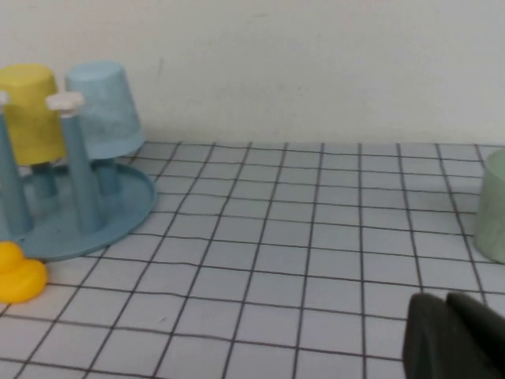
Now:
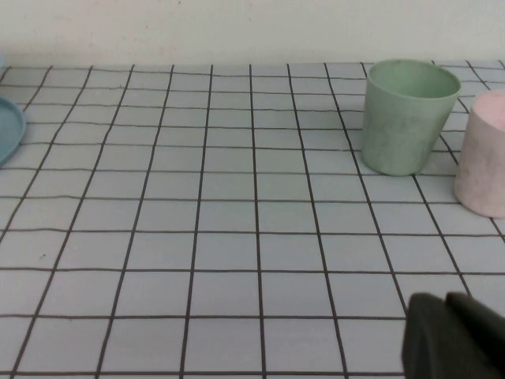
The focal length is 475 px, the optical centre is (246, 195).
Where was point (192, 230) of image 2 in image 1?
[298, 306]
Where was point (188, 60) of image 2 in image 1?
[300, 138]
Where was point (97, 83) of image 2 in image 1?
[218, 158]
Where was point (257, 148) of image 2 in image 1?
[364, 227]
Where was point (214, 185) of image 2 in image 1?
[320, 261]
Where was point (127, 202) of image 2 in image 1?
[239, 273]
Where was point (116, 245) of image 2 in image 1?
[227, 315]
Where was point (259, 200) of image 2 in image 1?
[365, 281]
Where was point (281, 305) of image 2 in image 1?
out of view
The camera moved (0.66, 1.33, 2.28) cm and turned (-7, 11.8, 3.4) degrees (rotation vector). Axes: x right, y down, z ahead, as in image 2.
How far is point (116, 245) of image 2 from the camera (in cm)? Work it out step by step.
In image 1: (227, 315)
Lens distortion: small
With the camera's turn undone = (227, 315) rotated by (7, -11.8, -3.4) degrees = (134, 261)
Shift in x = 134 − 116 = 18 px
Pixels from centre = 134 − 246 = -112 px
Depth = (focal length × move right − pixels from centre × move ahead) / shift = (475 × 0.66 − (-112) × 2.28) / 18 = (313.5 − (-255.36)) / 18 = 568.86 / 18 = 31.6 cm
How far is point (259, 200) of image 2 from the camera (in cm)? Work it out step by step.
In image 1: (365, 281)
Lens distortion: small
With the camera's turn undone = (365, 281) rotated by (7, -11.8, -3.4) degrees = (267, 216)
Shift in y = 216 − 200 = 16 px
Pixels from centre = 216 − 195 = 21 px
Depth = (focal length × move down − pixels from centre × move ahead) / shift = (475 × 1.33 − 21 × 2.28) / 16 = (631.75 − 47.88) / 16 = 583.87 / 16 = 36.5 cm
